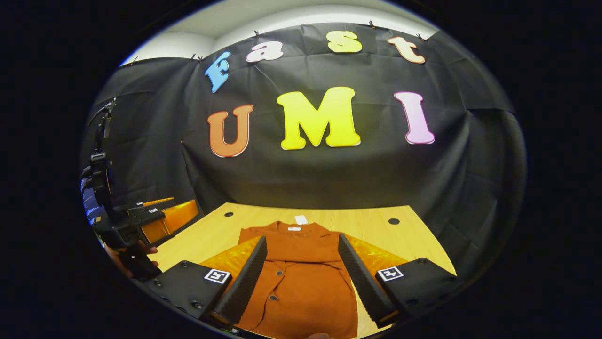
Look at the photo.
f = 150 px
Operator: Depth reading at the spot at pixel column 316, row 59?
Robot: ~58.3 cm
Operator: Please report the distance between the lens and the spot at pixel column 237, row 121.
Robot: ~71.9 cm
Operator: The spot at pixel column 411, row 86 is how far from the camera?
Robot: ~50.8 cm
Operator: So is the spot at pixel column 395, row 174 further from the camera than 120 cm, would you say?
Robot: No
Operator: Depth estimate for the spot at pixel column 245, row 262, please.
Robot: ~8.9 cm
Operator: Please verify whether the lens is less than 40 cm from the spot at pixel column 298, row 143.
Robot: No
